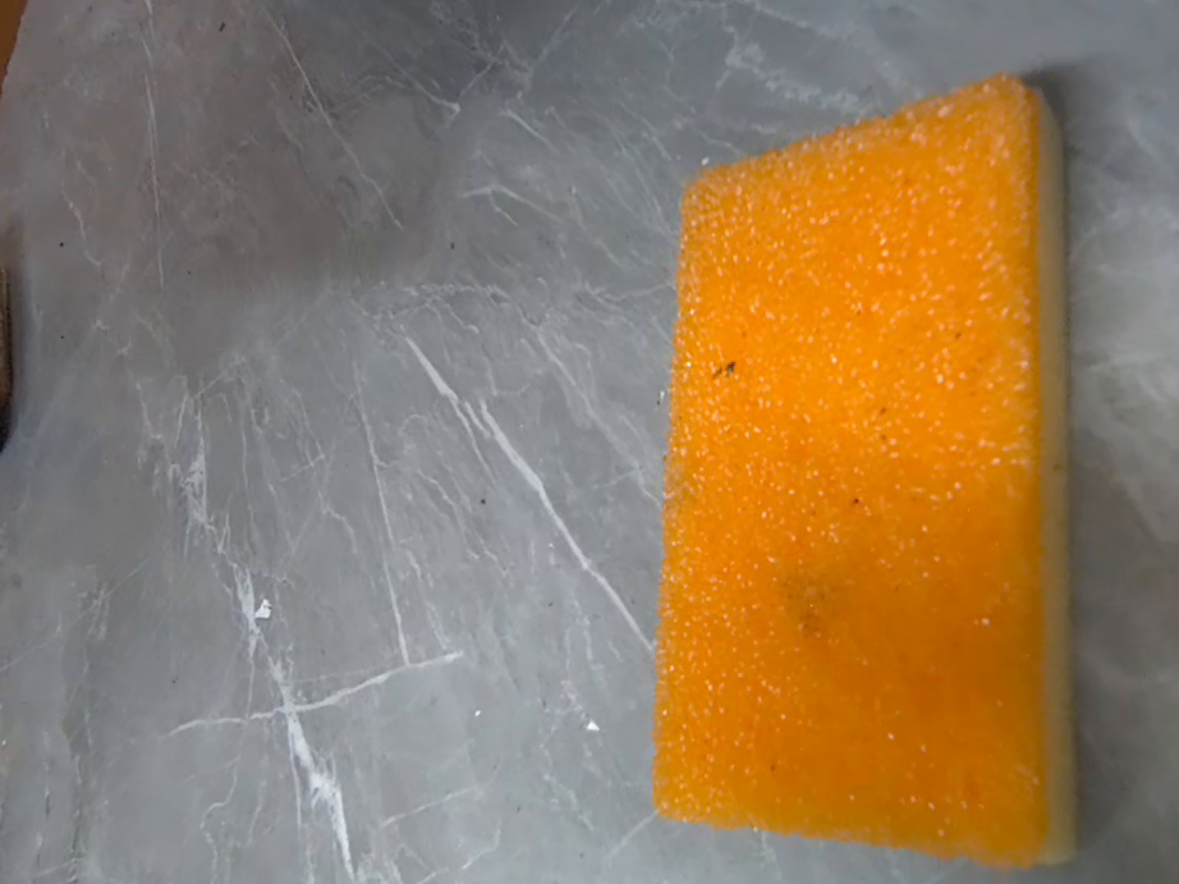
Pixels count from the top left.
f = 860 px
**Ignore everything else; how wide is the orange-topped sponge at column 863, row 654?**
69 mm.

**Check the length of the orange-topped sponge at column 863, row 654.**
113 mm.

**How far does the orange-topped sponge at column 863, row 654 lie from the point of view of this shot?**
136 mm.

